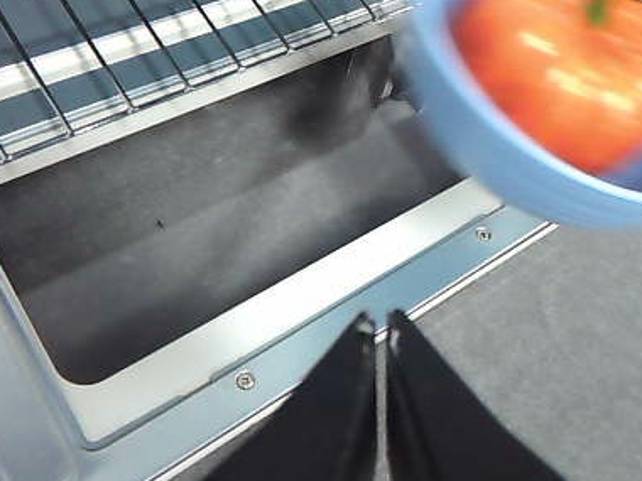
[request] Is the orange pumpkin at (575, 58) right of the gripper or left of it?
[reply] right
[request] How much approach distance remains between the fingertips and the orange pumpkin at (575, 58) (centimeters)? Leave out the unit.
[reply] 13.2
